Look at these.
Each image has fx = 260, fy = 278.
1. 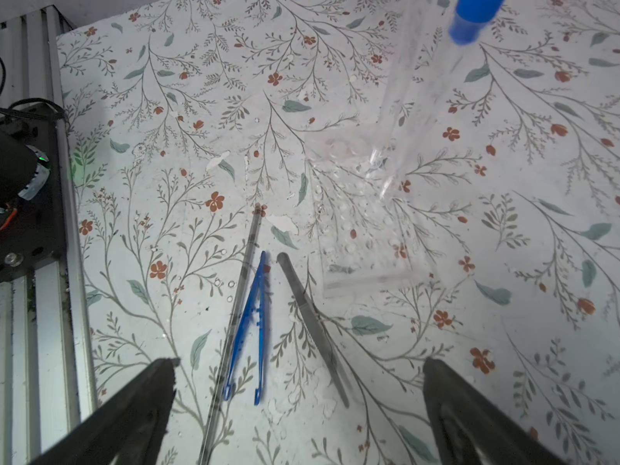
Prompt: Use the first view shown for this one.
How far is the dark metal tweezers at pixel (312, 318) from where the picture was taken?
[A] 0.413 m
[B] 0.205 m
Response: [B]

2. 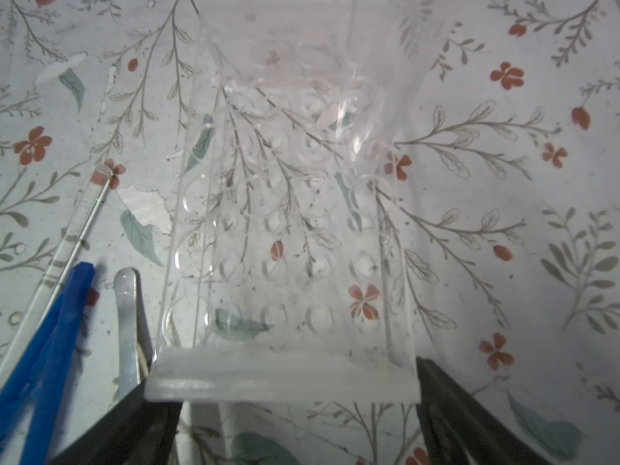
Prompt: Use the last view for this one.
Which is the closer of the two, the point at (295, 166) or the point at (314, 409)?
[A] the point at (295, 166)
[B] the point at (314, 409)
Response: [B]

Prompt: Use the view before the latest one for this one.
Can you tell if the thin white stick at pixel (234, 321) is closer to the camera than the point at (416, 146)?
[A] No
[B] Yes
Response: [B]

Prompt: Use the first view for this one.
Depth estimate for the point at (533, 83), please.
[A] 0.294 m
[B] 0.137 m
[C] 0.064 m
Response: [A]

